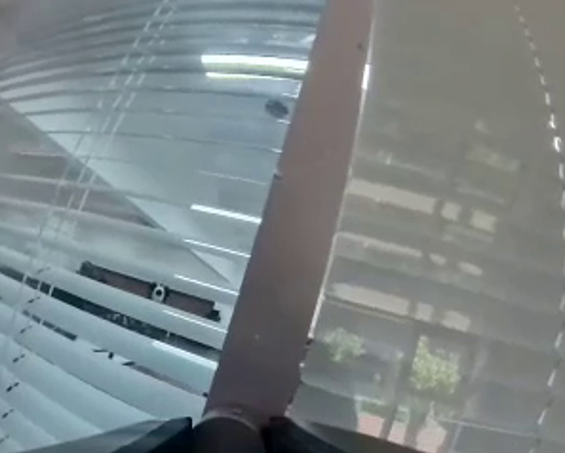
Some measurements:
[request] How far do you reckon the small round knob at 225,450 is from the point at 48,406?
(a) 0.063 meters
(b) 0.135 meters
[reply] b
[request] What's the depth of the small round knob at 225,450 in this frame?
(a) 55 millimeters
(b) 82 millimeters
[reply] b
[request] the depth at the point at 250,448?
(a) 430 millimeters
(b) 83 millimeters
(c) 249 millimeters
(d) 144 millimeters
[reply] b
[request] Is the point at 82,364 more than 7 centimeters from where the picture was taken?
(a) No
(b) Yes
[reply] b
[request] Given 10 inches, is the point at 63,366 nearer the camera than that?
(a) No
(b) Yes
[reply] b
